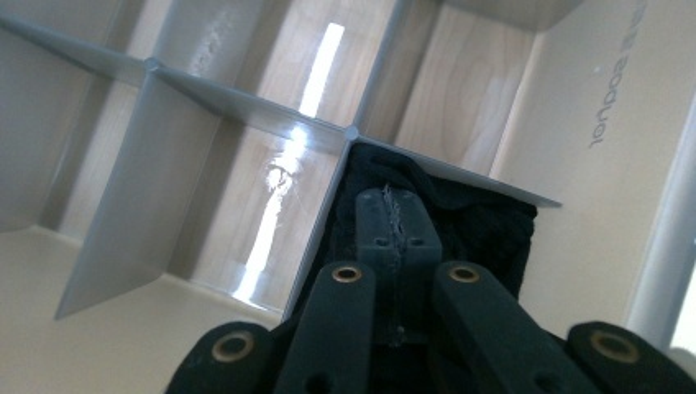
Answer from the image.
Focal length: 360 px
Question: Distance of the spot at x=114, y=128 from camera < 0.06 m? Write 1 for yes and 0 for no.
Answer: 0

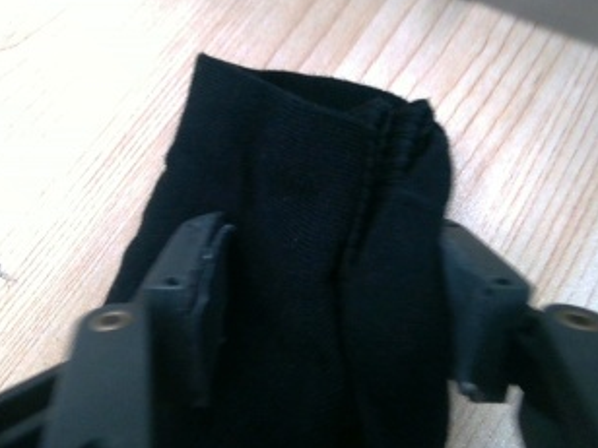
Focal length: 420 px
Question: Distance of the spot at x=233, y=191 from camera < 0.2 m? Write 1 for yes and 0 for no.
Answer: 1

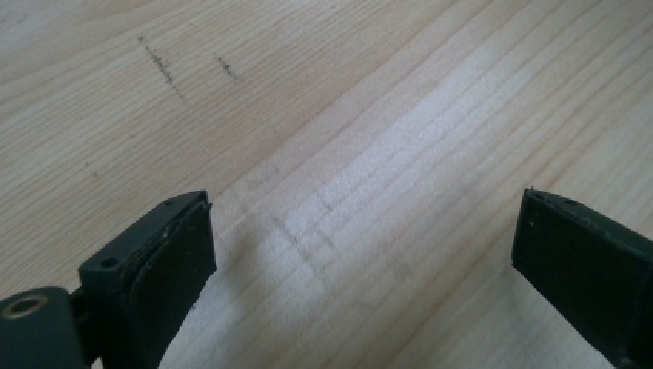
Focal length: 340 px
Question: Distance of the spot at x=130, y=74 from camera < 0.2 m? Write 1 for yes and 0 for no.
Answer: 1

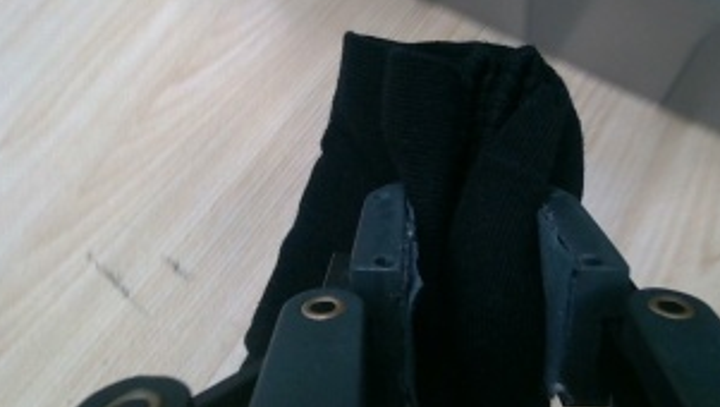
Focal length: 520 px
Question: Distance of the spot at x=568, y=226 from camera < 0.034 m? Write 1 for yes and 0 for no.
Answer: 0

